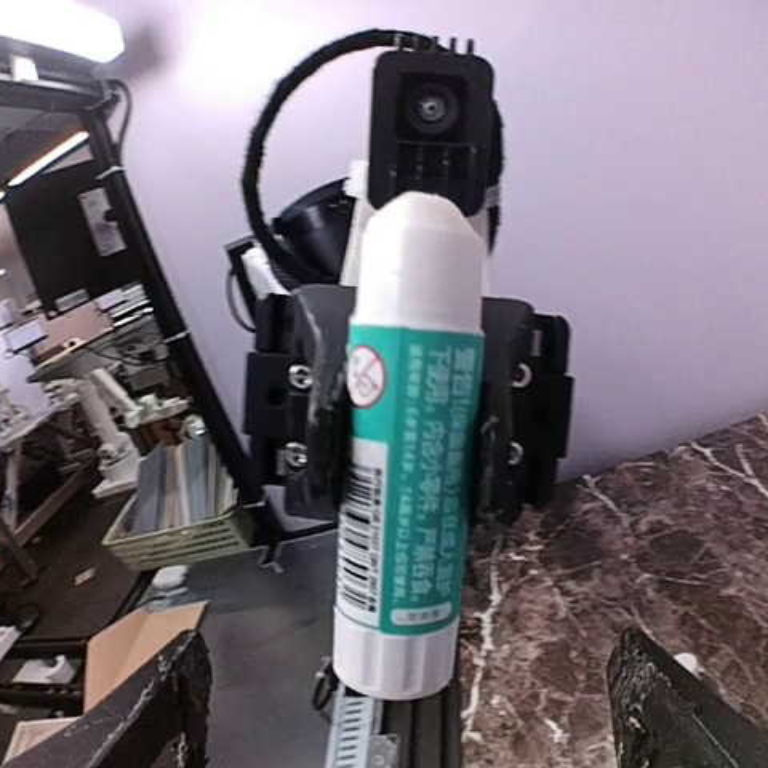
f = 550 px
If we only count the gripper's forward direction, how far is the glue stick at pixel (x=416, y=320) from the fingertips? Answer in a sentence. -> The fingertips would draw level with the glue stick at pixel (x=416, y=320) after a forward move of 0.018 meters.
